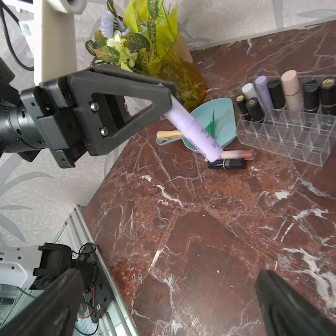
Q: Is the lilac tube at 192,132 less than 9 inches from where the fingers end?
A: yes
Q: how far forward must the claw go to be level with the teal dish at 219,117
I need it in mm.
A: Roughly 413 millimeters.
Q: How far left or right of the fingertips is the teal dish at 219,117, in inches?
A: It's 5 inches right.
